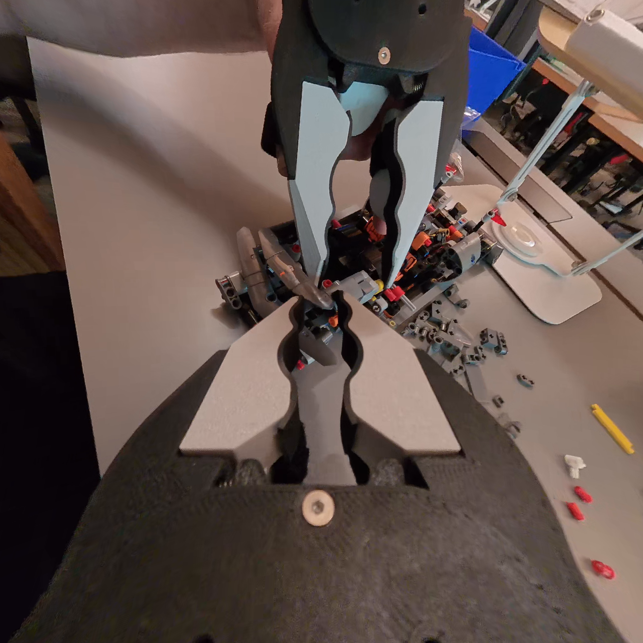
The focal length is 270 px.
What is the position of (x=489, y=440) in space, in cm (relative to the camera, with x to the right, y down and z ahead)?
(4.1, 2.9, 6.5)

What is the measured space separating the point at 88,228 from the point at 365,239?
20.0cm

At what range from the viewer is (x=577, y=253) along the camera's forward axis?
0.41 metres

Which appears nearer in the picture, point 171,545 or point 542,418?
point 171,545

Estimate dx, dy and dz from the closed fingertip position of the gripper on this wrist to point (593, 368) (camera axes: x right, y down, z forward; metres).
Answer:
(0.282, 0.064, 0.128)

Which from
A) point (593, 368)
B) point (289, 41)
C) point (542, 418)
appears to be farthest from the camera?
point (593, 368)

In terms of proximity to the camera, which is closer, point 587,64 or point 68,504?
point 68,504

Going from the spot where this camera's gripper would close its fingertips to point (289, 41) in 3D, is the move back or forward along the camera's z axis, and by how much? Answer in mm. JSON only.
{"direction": "back", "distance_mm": 36}

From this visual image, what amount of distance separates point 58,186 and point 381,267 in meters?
0.24

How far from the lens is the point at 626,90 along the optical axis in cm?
22.6

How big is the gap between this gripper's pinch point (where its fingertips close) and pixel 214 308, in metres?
0.09

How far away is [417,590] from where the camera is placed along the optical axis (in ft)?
0.13

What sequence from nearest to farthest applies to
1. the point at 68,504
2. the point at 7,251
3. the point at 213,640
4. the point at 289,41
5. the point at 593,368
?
1. the point at 213,640
2. the point at 289,41
3. the point at 68,504
4. the point at 593,368
5. the point at 7,251

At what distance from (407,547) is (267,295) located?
0.469 ft

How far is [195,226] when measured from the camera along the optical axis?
0.22 m

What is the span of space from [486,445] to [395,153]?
0.14m

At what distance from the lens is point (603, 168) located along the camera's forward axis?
3.40 m

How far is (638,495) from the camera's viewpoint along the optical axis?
0.22 meters

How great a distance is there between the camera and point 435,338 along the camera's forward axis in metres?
0.22

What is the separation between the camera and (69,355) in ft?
0.82

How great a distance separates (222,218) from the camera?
234mm

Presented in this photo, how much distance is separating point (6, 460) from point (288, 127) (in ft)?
0.79

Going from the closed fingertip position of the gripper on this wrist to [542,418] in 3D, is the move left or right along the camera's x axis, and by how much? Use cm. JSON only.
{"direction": "right", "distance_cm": 18.6}

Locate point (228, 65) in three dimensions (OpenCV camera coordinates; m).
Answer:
(-0.129, -0.353, 0.372)

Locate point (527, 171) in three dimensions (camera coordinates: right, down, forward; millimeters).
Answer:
(271, -196, 354)

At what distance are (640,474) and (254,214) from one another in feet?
1.32
